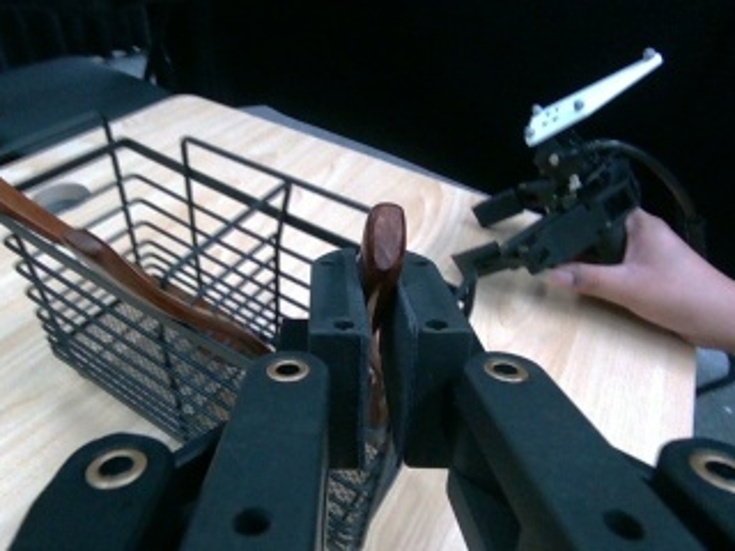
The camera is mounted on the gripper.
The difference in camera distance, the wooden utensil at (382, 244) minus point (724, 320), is -26.7 centimetres.
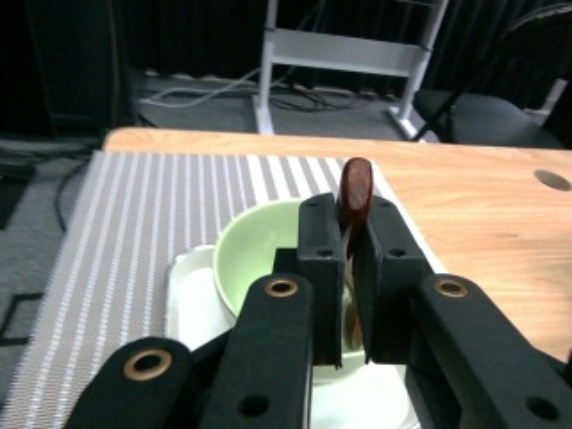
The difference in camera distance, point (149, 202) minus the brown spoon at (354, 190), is 26.0 centimetres.
